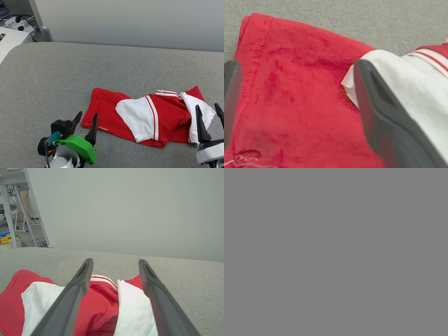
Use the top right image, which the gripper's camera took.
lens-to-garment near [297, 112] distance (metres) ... 0.19
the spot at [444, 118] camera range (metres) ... 0.22
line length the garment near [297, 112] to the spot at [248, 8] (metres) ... 0.14
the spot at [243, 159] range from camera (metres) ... 0.17
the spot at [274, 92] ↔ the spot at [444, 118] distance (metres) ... 0.12
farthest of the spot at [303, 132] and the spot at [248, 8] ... spot at [248, 8]
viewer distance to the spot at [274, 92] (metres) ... 0.20
